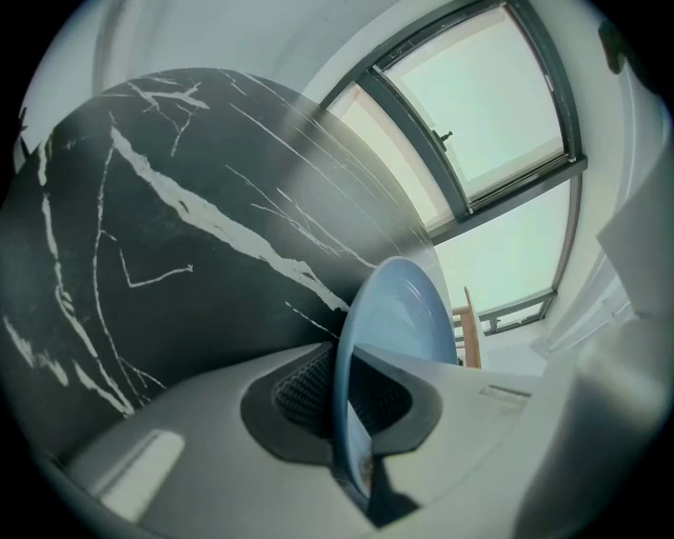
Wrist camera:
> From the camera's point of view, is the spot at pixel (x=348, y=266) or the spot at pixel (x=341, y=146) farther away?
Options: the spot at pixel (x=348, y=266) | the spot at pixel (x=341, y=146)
the spot at pixel (x=341, y=146)
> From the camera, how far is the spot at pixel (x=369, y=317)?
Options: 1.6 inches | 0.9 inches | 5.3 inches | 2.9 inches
5.3 inches
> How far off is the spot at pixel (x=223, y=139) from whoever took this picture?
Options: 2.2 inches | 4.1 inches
4.1 inches
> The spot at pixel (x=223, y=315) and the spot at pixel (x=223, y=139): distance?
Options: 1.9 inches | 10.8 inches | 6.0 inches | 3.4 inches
6.0 inches
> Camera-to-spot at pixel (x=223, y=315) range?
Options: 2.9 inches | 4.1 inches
2.9 inches
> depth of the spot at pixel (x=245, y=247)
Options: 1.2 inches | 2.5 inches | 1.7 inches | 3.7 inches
3.7 inches
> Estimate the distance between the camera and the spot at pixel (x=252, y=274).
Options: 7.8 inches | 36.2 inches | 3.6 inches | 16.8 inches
3.6 inches
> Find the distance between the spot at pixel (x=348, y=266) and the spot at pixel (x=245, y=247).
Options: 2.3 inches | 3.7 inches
3.7 inches
